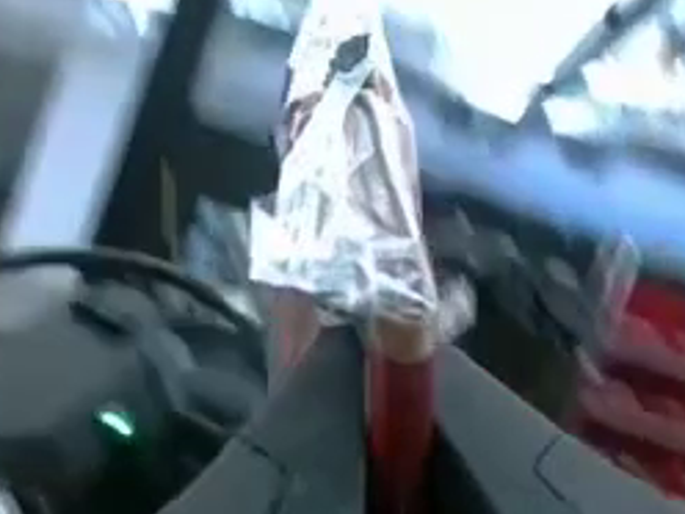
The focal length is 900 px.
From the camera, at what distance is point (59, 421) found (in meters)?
0.288

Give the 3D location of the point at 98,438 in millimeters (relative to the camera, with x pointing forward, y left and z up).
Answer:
(299, 82, -60)

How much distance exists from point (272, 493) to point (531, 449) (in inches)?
0.87

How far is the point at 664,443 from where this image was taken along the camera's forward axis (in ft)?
12.730

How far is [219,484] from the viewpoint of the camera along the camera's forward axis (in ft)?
0.220

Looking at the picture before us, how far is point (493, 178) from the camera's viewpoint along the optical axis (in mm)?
4596

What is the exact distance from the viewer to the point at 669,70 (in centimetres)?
401.1

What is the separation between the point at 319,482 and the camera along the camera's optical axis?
0.068 m

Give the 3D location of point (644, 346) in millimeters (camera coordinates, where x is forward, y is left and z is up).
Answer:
(3933, -1267, -374)

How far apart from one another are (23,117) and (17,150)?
172 mm

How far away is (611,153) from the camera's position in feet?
14.574

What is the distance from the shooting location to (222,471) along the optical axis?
7.0 cm

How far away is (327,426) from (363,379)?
1.2 centimetres

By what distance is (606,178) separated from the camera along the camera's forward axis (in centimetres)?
447.7

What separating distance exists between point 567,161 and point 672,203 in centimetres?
52.3

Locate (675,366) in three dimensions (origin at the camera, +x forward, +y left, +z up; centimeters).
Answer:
(389.1, -137.7, -45.0)

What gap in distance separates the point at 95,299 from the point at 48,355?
0.033 meters
